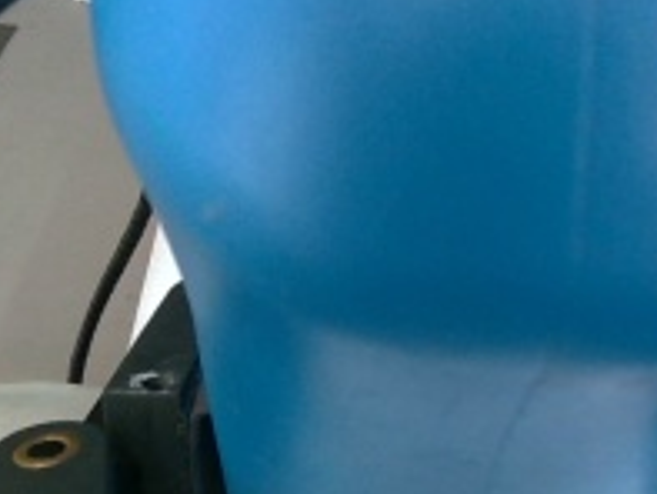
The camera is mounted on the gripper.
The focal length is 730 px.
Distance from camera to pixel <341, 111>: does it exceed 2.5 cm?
yes
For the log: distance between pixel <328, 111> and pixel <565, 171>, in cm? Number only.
1.3
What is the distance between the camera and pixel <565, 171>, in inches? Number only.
1.5
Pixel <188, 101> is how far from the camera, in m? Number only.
0.041
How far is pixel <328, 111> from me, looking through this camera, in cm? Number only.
3.8
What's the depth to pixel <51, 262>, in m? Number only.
1.234
